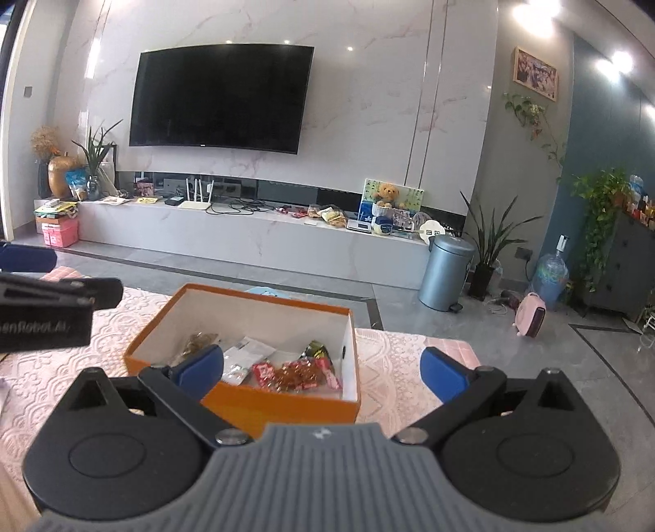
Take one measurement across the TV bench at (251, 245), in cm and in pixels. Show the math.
Physical span ≈ 30.4 cm
Edge pixels: (248, 264), (256, 214)
Apparent span = √((256 − 248)² + (264 − 214)²) = 51 px
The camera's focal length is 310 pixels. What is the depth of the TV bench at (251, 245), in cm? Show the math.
Depth = focal length × physical span / apparent span = 310 × 30.4 / 51 = 184.8 cm
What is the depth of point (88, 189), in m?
1.661
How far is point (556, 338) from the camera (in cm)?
151.1
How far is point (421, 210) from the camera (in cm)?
190.0
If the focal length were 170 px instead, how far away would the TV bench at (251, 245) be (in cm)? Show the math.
Depth = focal length × physical span / apparent span = 170 × 30.4 / 51 = 101.3 cm
